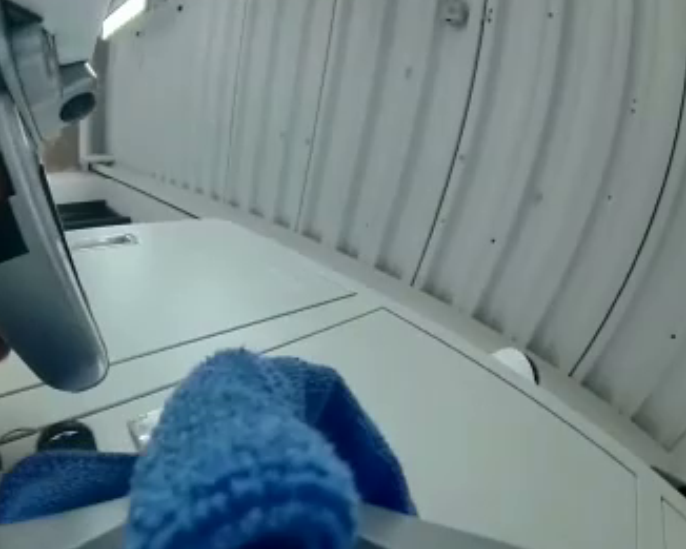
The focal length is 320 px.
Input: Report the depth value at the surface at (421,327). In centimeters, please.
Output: about 30.3 centimeters
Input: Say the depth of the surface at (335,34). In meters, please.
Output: about 1.487 meters
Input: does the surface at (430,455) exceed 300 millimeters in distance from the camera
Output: no
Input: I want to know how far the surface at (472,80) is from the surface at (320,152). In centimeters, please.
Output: about 78.2 centimeters
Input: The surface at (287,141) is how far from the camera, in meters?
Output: about 1.784 meters
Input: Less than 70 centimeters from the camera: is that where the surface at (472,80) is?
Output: no
